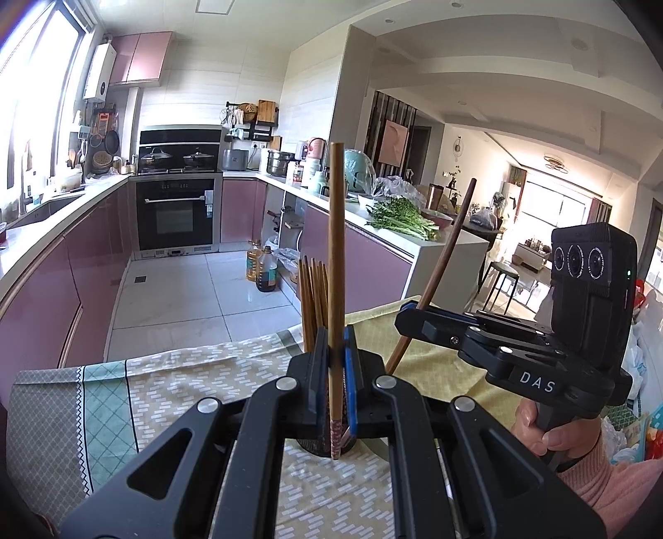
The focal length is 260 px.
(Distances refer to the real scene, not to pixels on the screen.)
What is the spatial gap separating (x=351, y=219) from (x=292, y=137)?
165.8cm

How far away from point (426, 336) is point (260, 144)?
9.670 ft

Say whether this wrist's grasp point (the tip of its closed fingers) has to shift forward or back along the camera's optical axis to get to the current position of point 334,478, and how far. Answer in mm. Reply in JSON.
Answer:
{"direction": "forward", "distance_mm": 86}

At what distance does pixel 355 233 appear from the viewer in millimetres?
1097

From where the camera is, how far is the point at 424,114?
3707 mm

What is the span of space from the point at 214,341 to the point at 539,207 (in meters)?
7.135

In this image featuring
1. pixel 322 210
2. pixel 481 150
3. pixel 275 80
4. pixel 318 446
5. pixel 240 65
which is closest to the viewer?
pixel 318 446

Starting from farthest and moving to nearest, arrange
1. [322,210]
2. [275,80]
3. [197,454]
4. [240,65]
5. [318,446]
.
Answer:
[275,80]
[240,65]
[322,210]
[318,446]
[197,454]

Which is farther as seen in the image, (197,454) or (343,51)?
(343,51)

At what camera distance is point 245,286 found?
1.923 meters

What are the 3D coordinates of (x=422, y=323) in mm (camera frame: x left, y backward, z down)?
(-55, -147, 34)

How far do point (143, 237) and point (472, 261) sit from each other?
2.527 metres

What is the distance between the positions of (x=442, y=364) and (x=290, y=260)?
4.886 ft

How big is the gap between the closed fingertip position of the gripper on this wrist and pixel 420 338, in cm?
5.7

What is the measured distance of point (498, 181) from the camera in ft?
17.794

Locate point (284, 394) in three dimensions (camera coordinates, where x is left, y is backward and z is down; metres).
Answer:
(0.016, -0.074, 0.040)

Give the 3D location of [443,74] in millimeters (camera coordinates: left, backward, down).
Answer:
(-1120, -1863, -1977)

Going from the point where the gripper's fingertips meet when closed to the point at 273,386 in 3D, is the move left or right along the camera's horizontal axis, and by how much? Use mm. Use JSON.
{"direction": "left", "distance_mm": 20}

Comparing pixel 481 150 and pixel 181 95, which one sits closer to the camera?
pixel 181 95

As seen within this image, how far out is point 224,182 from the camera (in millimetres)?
2090

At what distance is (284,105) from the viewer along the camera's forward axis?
2370mm

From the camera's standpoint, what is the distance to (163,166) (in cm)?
182.8

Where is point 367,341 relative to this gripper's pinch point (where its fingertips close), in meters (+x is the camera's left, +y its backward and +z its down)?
(-0.063, -0.326, 0.100)

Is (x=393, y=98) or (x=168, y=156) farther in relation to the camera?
(x=393, y=98)

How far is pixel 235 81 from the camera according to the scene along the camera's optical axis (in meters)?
2.087

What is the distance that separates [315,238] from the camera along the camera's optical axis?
1.420 meters

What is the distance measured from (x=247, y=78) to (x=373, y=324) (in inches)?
115.53
